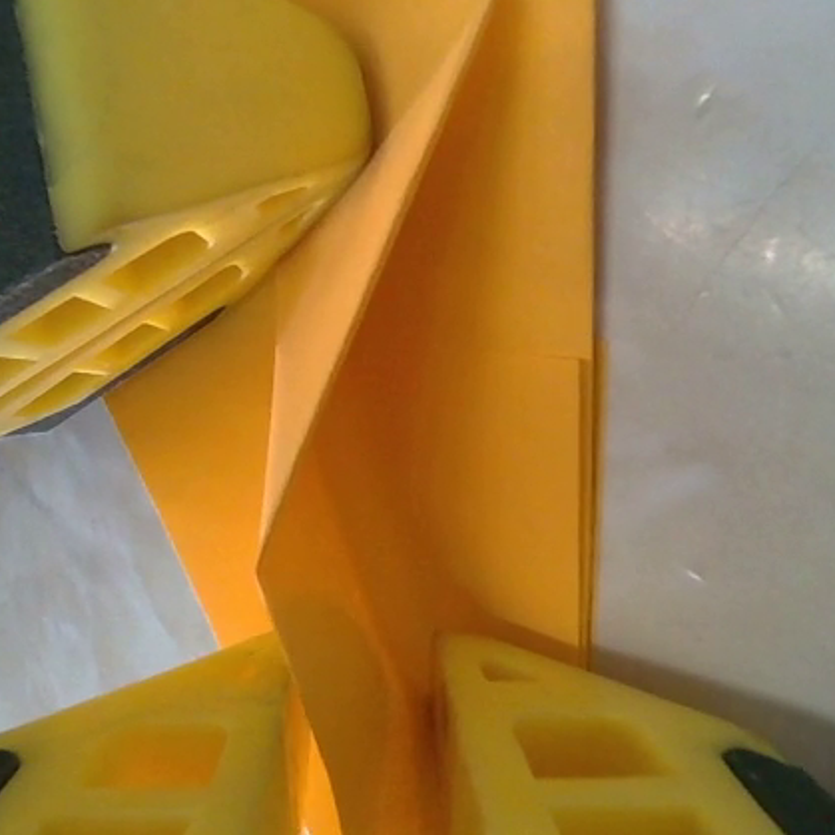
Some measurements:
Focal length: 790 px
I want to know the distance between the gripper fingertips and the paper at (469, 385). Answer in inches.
About 1.4 in
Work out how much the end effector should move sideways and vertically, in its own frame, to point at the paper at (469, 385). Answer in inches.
0.4 in right, 1.2 in up
